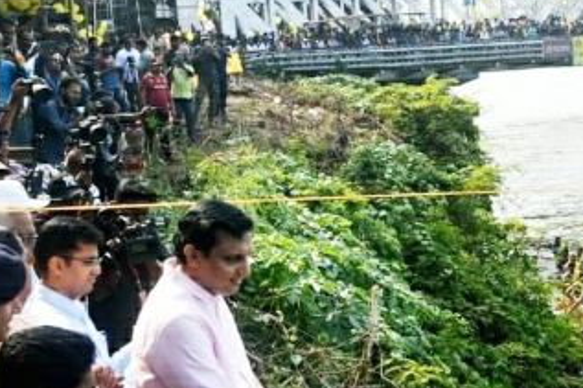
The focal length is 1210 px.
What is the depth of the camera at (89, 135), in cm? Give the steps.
Opposite edges: (70, 135), (109, 135)
Real span ≈ 26.1 cm
Apparent span = 109 - 70 = 39 px
Depth = focal length × real span / apparent span = 1210 × 26.1 / 39 = 809.8 cm
